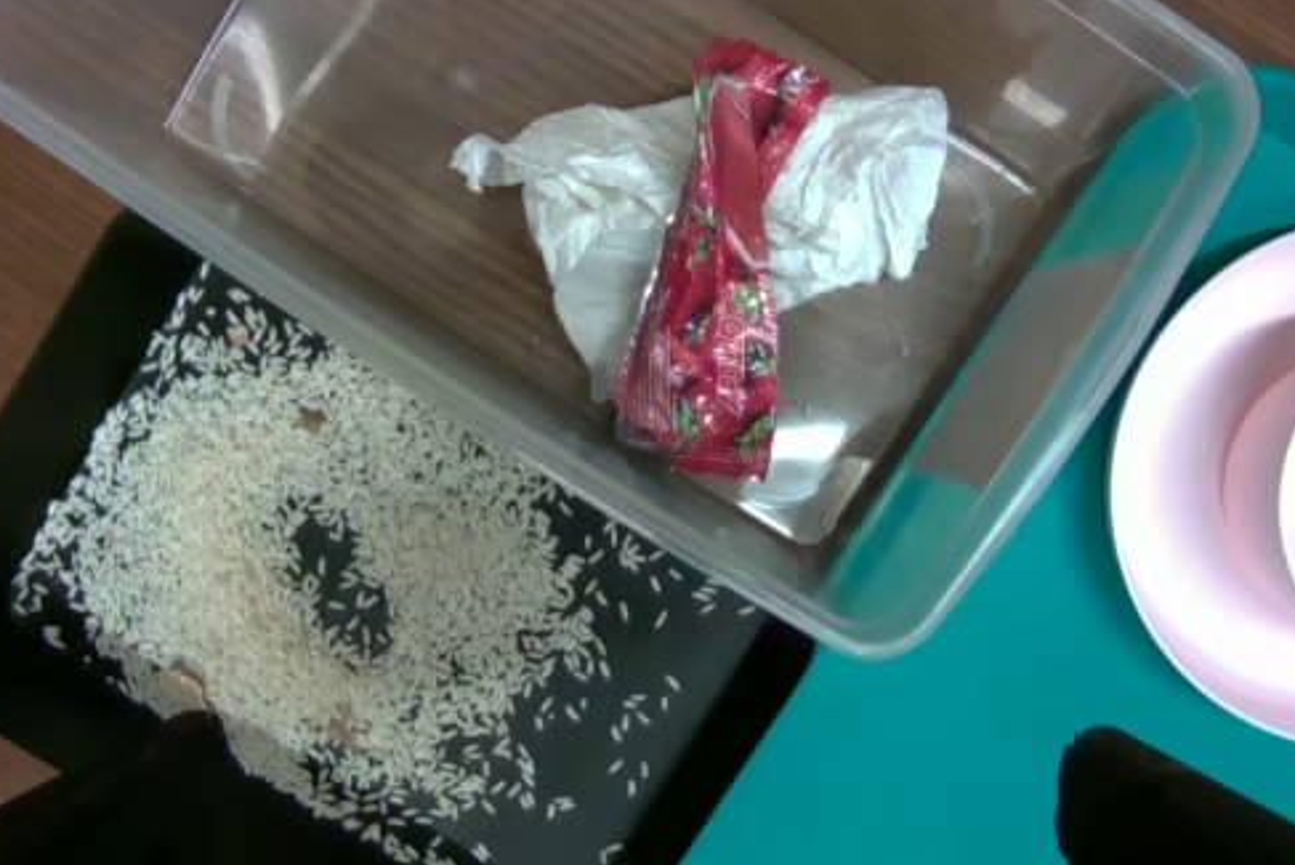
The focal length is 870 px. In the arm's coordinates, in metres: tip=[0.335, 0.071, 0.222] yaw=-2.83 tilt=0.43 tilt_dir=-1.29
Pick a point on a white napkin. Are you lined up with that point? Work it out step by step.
White napkin: pixel (599, 161)
Spot straight below the gripper: (640, 532)
Gap right in the picture ≈ -0.014 m
Gap up in the picture ≈ 0.118 m
Picture right, in the arm's axes = (cos(yaw), sin(yaw)) = (cos(-2.83), sin(-2.83)) = (-0.952, -0.307)
Picture up, in the arm's axes = (-sin(yaw), cos(yaw)) = (0.307, -0.952)
Move = gap right · picture right + gap up · picture up = -0.014 · (-0.952, -0.307) + 0.118 · (0.307, -0.952) = (0.050, -0.108) m
New position = tip + move = (0.335, 0.071) + (0.050, -0.108) = (0.385, -0.037) m
Length of the move = √(0.050² + (-0.108)²) = 0.119 m
Lined up (within 0.02 m)? 0.119 ≥ 0.02, so no
